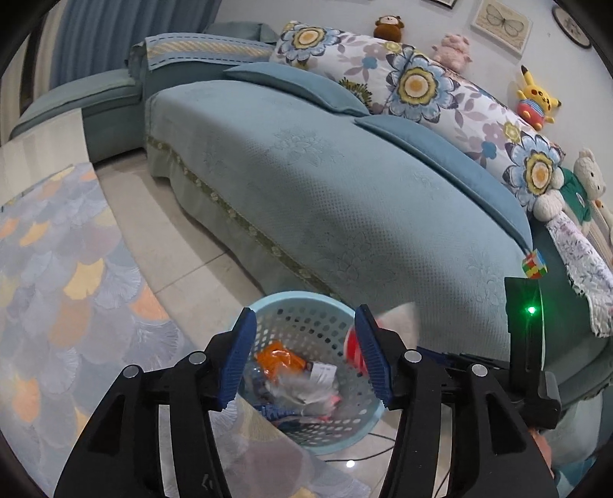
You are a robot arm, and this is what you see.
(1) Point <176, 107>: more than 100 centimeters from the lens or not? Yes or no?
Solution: no
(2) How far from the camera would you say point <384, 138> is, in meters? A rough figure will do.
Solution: That's 0.62 meters.
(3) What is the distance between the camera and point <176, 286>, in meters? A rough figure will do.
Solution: Its depth is about 0.60 meters.
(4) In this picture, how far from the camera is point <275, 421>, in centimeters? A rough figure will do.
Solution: 33 centimeters or so.
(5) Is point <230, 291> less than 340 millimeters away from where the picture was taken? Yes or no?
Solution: no
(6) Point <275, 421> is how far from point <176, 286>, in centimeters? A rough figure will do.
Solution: I get 46 centimeters.
